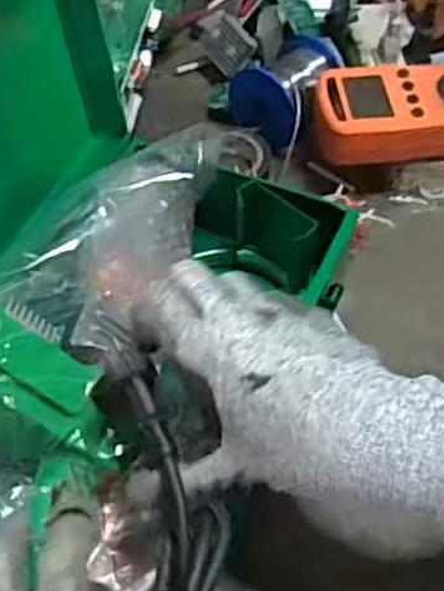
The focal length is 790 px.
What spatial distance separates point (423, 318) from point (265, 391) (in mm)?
232

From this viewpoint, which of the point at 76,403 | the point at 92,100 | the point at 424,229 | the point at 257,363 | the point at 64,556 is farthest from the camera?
the point at 424,229

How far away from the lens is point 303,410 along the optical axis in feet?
1.064

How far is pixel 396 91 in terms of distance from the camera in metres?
0.555

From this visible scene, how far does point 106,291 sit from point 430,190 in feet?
0.858

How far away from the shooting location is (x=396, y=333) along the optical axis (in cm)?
52.1

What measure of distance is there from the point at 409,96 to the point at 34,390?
330 mm

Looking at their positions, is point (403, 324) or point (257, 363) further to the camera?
point (403, 324)

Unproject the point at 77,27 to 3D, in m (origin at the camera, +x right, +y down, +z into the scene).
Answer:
(-0.086, -0.158, 0.476)

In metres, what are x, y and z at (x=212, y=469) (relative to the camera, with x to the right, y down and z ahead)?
(-0.004, 0.078, 0.349)

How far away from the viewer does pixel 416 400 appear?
1.050 feet

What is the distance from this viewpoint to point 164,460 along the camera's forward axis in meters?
0.349

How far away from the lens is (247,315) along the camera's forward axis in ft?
1.151

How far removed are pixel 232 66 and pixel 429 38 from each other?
14.6 cm

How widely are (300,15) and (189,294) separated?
0.385 m

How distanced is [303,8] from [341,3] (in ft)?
0.137

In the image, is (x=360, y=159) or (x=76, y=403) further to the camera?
(x=360, y=159)

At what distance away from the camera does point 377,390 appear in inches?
12.86

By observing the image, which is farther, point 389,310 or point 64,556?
point 389,310

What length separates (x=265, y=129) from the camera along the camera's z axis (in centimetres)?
59.1

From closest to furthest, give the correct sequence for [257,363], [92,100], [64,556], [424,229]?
1. [64,556]
2. [257,363]
3. [92,100]
4. [424,229]

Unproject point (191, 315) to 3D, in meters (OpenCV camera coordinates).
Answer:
(-0.014, 0.009, 0.350)

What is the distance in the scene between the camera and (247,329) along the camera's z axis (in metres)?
0.346
